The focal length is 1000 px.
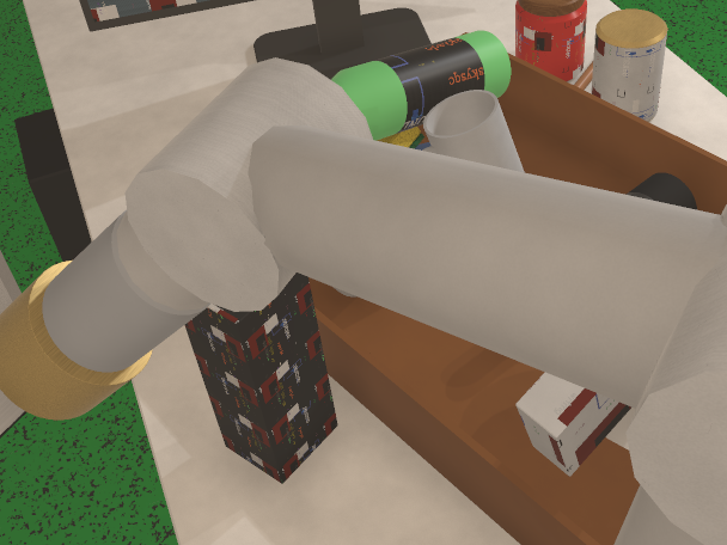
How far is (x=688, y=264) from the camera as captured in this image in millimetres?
260

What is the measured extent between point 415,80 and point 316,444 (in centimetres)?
37.3

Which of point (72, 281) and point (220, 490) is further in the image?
point (220, 490)

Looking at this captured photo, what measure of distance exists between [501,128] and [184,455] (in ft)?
1.372

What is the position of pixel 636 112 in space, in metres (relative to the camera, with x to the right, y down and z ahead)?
(0.299, -0.175, 1.093)

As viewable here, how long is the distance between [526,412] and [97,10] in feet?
2.447

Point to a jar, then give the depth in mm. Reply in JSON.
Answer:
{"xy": [551, 29], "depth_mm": 1125}

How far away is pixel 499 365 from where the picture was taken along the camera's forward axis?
88.6cm

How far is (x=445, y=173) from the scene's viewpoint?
1.111ft

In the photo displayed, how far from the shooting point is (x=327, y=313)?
0.953 meters

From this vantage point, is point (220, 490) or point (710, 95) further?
point (710, 95)

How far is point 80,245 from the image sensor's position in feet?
6.717

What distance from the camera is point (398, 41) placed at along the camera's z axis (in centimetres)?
126.9

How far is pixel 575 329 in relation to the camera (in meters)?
0.281

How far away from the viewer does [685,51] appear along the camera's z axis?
248.5cm

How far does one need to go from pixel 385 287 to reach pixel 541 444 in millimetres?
429

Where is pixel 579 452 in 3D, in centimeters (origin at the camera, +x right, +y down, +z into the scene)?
(15.9, 13.3, 73.5)

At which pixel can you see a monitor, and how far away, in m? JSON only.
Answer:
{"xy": [293, 43], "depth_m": 1.291}

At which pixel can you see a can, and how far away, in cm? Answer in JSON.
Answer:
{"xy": [629, 61], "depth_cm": 104.8}

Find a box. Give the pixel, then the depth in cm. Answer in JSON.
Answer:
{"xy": [267, 378], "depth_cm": 74.3}

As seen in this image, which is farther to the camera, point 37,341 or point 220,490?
point 220,490
